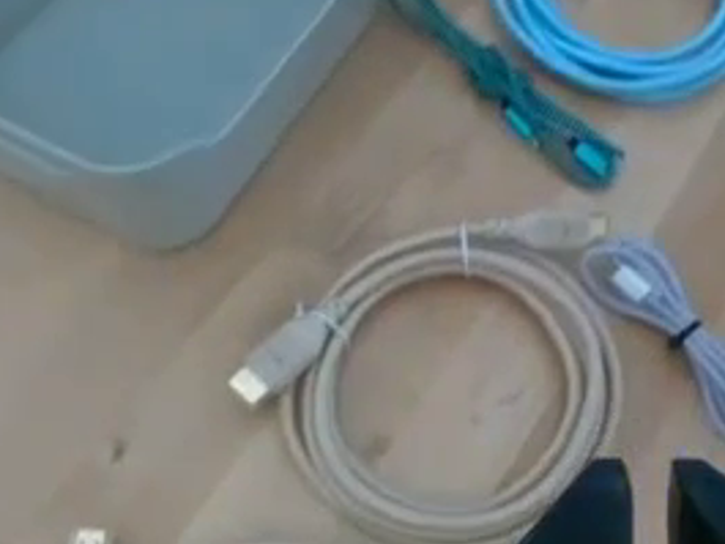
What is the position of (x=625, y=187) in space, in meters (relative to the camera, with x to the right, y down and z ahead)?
(0.128, -0.042, 0.422)

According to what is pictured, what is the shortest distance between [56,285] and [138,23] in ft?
0.440

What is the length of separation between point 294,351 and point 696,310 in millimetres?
183

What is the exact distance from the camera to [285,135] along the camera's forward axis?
17.05 inches

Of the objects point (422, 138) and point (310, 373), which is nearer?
point (310, 373)

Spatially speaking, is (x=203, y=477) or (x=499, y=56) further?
(x=499, y=56)

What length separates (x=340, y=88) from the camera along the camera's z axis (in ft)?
1.458

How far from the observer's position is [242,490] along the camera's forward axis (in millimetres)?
365

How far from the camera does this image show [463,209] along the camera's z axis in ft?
1.368

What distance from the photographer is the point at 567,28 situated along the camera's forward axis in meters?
0.446

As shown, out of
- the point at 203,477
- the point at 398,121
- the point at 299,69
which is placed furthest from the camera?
the point at 398,121

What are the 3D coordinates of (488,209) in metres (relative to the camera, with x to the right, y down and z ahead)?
(0.059, -0.030, 0.417)

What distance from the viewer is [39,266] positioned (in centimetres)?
40.6

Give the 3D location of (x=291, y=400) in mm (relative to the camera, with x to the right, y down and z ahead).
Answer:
(-27, 52, 371)

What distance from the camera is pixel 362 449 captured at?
0.371m

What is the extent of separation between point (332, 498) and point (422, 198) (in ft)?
0.473

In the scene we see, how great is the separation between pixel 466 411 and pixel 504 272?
0.207 feet

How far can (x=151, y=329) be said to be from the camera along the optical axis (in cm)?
39.4

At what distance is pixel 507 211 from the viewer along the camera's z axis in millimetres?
416

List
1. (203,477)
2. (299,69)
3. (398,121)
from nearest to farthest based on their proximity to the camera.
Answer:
(203,477), (299,69), (398,121)

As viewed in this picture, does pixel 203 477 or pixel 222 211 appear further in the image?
pixel 222 211

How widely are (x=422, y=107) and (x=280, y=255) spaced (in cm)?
10.3

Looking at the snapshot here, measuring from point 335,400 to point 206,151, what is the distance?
10.8 cm
